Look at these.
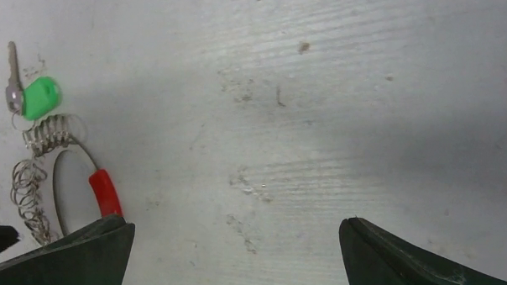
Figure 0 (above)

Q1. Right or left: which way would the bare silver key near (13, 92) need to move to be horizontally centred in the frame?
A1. Right.

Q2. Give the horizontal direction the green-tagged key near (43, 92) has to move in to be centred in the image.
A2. Right.

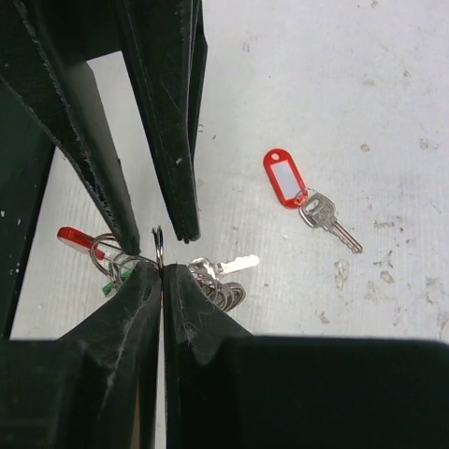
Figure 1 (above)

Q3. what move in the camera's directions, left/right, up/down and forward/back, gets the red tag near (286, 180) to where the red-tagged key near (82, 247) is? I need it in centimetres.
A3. Left 15.1 cm; down 5.0 cm; back 1.0 cm.

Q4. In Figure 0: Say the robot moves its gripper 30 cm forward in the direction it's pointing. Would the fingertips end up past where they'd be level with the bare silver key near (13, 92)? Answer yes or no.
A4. Yes.

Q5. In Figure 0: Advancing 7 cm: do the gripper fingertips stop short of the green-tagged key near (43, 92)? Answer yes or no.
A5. Yes.

